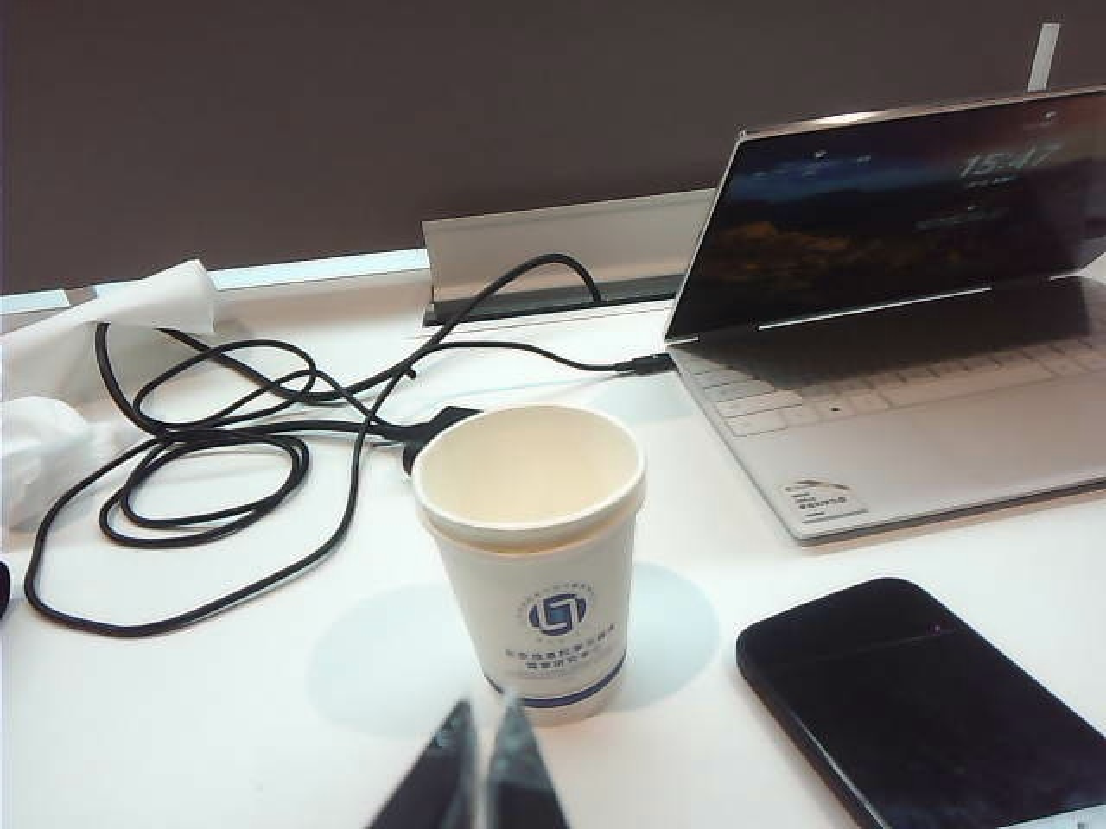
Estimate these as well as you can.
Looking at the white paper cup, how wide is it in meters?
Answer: I'd estimate 0.063 metres.
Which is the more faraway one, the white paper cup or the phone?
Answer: The phone is more distant.
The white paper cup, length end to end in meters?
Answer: I make the white paper cup about 0.098 metres.
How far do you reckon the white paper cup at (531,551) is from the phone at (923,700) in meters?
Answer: I'd say 0.141 metres.
